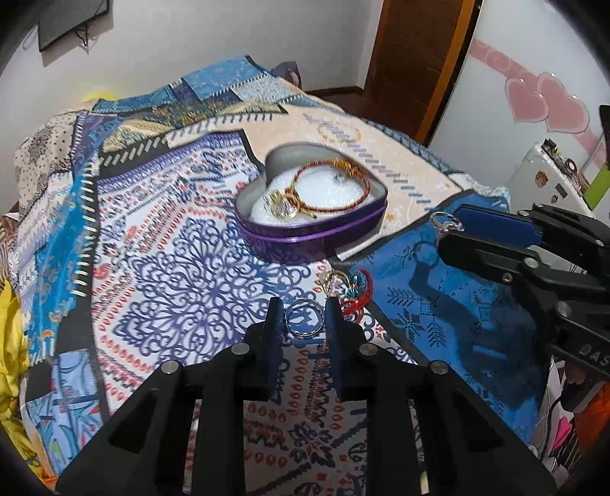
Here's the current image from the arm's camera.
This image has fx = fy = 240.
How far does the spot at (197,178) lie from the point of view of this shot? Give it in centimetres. about 18.5 centimetres
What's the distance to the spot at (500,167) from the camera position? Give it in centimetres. about 74.5 centimetres
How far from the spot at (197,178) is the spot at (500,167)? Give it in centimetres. about 116.6 centimetres
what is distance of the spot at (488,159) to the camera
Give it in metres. about 0.778 metres
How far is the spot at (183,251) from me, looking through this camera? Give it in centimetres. about 14.9 centimetres
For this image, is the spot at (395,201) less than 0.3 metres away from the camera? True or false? true
